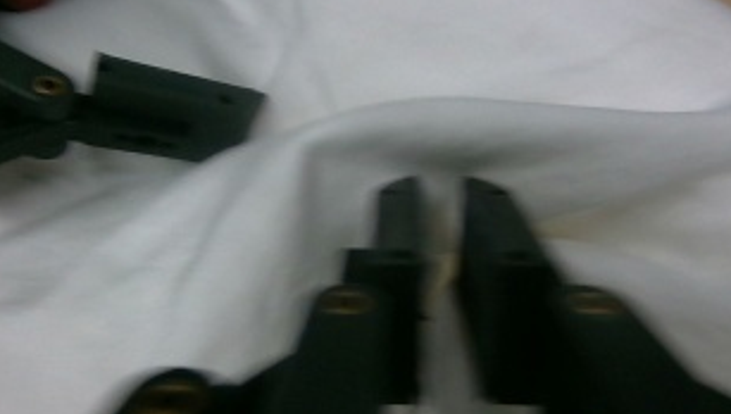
camera to the spot at pixel (217, 191) distance pls
14.4 cm

Checking: how far is the spot at pixel (317, 79) from the spot at pixel (189, 113)?
5.8 cm

which of the spot at pixel (189, 113) and the spot at pixel (317, 79) does the camera see from farther away
The spot at pixel (317, 79)

depth of the spot at pixel (372, 91)
17.1 cm

what is distance of the spot at pixel (472, 86) to the camera
16.6 cm

Camera distance of the spot at pixel (260, 217)?
13.6 cm

What's the as-the-crow-flies distance from the spot at pixel (217, 191) to the spot at pixel (472, 86)?
8.6 cm

